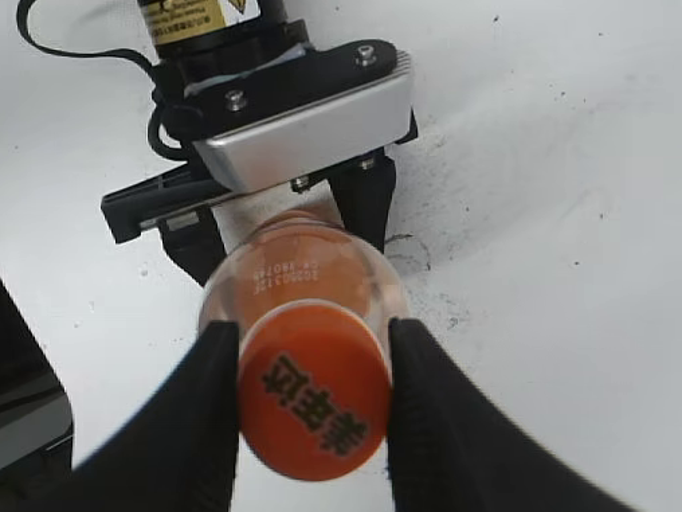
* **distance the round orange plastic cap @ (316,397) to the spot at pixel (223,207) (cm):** 25
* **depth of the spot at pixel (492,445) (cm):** 8
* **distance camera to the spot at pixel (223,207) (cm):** 35
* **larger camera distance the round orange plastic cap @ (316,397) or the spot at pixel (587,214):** spot at pixel (587,214)
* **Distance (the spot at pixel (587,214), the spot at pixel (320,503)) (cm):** 21
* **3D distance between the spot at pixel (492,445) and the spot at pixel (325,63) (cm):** 16
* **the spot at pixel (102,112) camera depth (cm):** 34
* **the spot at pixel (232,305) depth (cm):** 15
